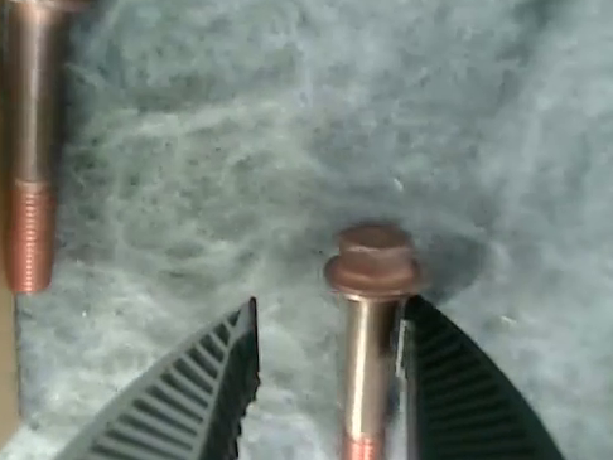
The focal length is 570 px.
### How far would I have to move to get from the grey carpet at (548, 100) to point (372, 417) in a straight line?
Roughly 8.1cm.

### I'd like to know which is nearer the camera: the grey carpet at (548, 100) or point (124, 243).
The grey carpet at (548, 100).

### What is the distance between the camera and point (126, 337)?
Roughly 15.1cm.

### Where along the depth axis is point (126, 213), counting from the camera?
Roughly 13.7cm.

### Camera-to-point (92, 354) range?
Roughly 15.4cm.

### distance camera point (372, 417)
Roughly 13.7cm.

